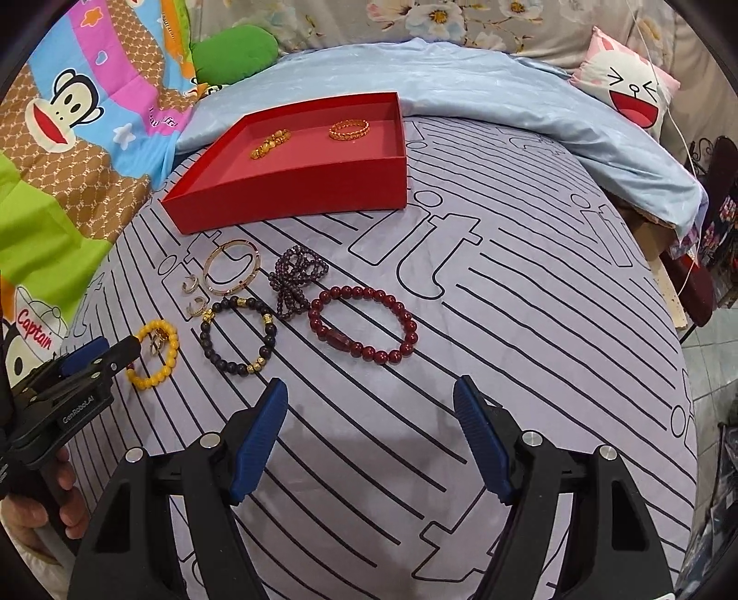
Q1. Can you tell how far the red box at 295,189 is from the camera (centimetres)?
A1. 22

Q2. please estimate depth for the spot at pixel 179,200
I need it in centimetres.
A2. 22

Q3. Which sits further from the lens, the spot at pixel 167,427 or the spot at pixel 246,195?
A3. spot at pixel 246,195

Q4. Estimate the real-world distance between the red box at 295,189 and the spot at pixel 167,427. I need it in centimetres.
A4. 21

